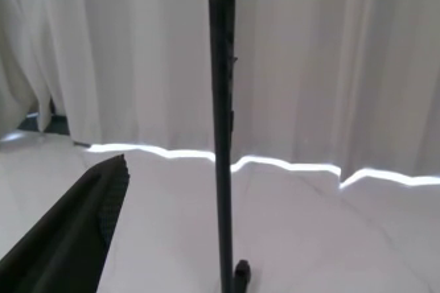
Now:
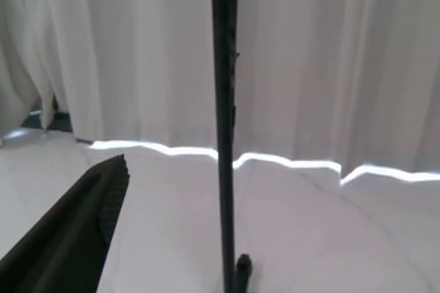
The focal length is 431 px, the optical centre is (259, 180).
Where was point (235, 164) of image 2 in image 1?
[234, 167]
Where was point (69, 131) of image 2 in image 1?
[66, 134]
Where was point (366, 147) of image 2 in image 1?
[366, 150]
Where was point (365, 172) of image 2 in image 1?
[365, 175]
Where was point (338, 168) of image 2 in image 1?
[338, 171]
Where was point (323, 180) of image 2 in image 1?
[322, 183]
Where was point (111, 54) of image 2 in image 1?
[109, 57]
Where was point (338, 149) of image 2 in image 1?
[338, 153]
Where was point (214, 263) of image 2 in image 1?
[212, 269]
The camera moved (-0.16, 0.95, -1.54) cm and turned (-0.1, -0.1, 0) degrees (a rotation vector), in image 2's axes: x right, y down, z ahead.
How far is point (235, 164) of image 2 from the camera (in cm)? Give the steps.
Match in image 1: (234, 167)
Lens distortion: small
Corrected for the turn = (234, 167) rotated by (0.1, 0.1, 0) degrees = (235, 166)
Shift in y = 166 - 164 = 2 px, too small to triangulate
Estimated depth ≈ 146.6 cm
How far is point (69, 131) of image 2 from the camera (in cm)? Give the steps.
Match in image 1: (66, 134)
Lens distortion: small
Corrected for the turn = (66, 134) rotated by (0.1, 0.1, 0) degrees = (67, 133)
Shift in x = 67 - 69 = -2 px, too small to triangulate
Estimated depth ≈ 159.1 cm
